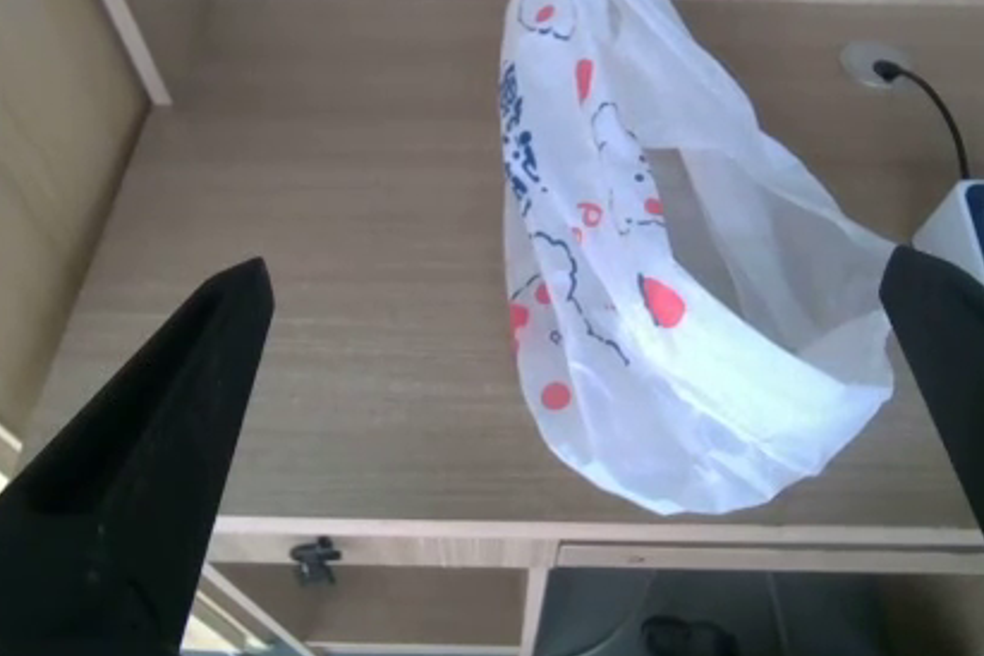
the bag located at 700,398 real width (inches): 11.4
